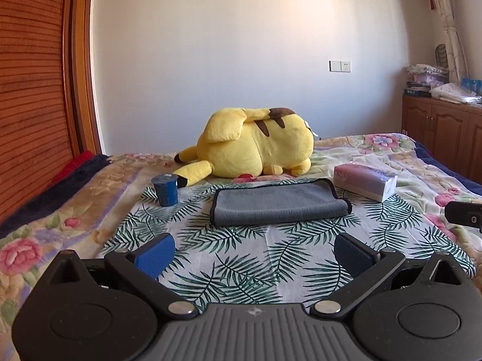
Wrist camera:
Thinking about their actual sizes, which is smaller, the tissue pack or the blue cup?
the blue cup
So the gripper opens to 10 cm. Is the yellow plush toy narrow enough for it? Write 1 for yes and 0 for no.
0
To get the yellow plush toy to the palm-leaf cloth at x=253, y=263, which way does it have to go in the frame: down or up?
down
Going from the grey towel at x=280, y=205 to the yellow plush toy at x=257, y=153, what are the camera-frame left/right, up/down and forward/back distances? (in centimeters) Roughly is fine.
left 5 cm, then up 14 cm, then forward 24 cm
